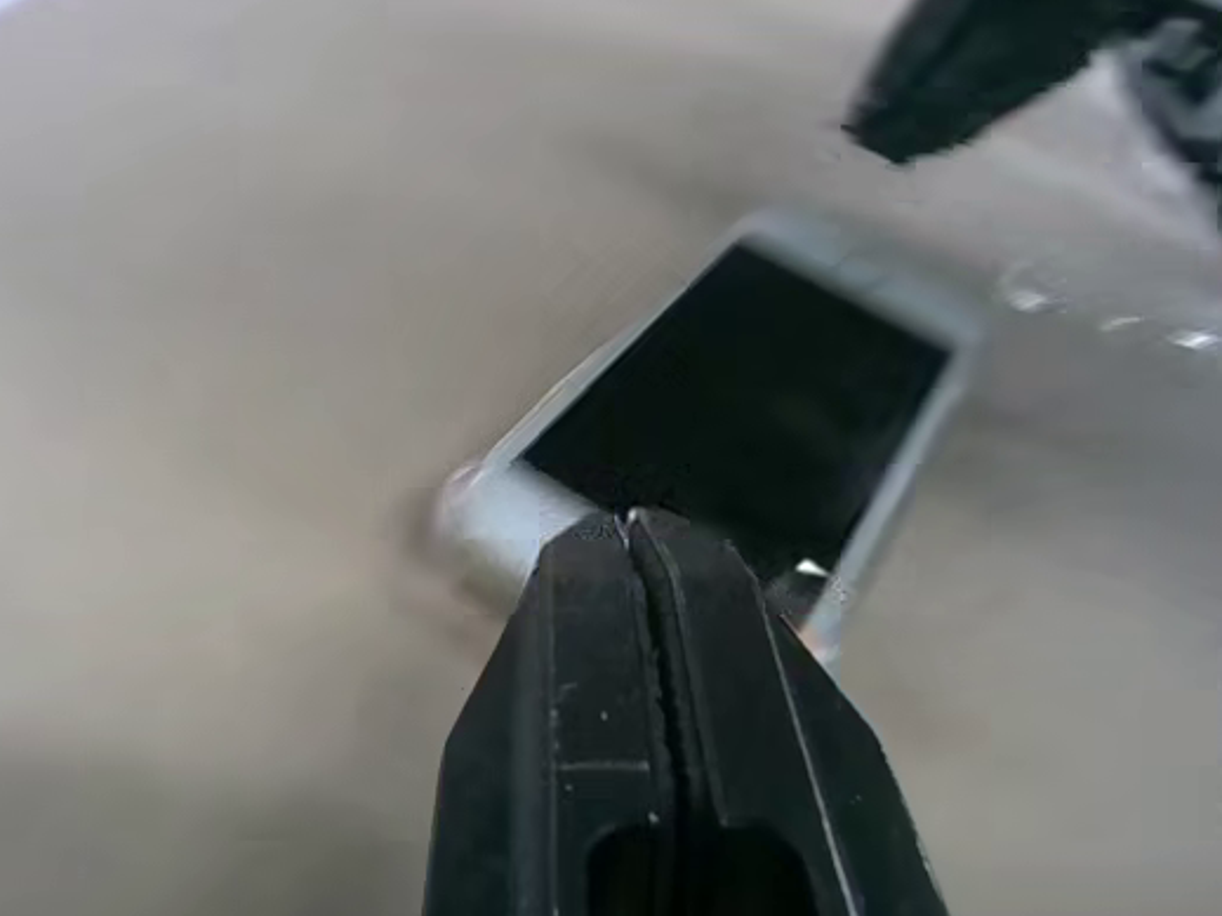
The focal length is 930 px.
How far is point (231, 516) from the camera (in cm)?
12.9
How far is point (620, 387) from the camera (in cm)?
16.6
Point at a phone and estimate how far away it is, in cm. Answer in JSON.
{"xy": [855, 349], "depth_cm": 19.0}
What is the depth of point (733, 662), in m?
0.067
